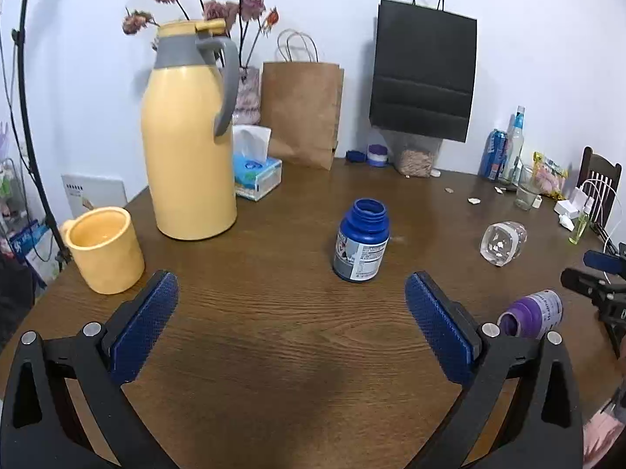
[INFO] measured depth of the tissue box: 48.1 cm
[INFO] est. length of the blue capless bottle: 10.8 cm
[INFO] lens-to-yellow jug distance: 31.6 cm
[INFO] measured distance the yellow jug at (189, 137) to the blue capless bottle at (361, 239): 24.3 cm
[INFO] the blue capless bottle breadth: 6.1 cm
[INFO] distance from camera to the blue capless bottle: 29.9 cm
